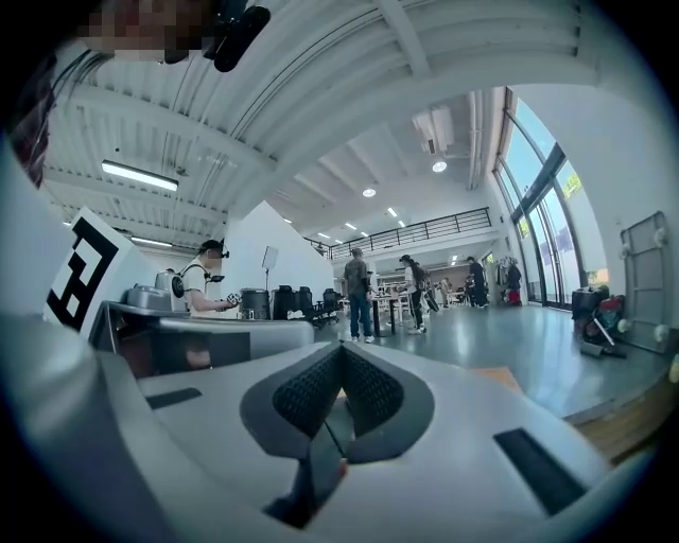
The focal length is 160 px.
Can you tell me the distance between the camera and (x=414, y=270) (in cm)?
323.2

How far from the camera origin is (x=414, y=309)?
3.061 meters

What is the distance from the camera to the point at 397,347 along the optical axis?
92.65 inches
